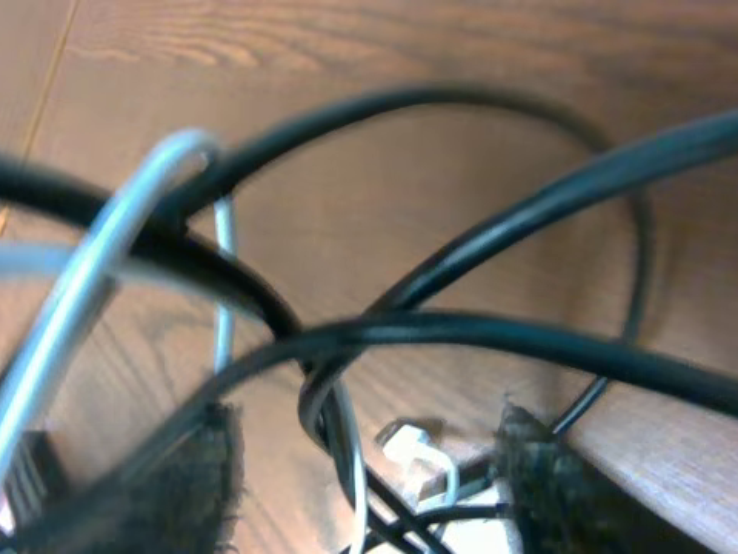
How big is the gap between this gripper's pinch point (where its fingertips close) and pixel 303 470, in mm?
183

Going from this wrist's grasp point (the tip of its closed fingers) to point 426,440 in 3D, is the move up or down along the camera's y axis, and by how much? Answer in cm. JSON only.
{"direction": "down", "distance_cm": 3.8}

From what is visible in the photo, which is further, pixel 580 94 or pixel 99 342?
pixel 99 342

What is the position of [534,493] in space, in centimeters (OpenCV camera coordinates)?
(2.5, 3.2, 7.4)

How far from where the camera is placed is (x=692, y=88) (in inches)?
7.06

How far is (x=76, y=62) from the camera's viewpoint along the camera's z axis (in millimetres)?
636

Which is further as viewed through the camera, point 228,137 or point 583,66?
point 228,137

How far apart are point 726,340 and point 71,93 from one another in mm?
729

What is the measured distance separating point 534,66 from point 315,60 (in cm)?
15.3

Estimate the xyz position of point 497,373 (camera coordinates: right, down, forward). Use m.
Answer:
(0.053, 0.039, 0.206)

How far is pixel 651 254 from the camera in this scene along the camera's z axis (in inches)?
7.00

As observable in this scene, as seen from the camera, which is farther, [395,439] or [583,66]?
[395,439]

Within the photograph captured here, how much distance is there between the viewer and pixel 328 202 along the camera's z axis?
0.29 meters

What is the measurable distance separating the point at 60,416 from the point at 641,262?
509mm

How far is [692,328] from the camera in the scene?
0.546 ft

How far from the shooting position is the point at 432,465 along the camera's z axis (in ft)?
0.71

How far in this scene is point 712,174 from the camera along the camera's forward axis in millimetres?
171

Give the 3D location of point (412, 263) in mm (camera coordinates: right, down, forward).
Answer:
(21, -6, 242)

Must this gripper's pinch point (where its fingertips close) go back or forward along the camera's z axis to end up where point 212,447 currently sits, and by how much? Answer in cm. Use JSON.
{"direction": "back", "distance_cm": 1.7}

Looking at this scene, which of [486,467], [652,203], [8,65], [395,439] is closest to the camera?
[652,203]

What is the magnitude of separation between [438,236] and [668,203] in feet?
0.31

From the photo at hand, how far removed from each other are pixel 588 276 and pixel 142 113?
1.457 feet

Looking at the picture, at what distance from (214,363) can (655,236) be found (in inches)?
10.30

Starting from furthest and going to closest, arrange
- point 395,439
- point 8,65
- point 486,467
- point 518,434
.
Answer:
point 8,65
point 395,439
point 486,467
point 518,434

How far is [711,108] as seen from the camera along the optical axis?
175 millimetres

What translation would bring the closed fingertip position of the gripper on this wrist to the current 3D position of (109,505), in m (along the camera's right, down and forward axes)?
(-0.029, -0.006, -0.034)

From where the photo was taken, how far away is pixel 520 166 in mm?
216
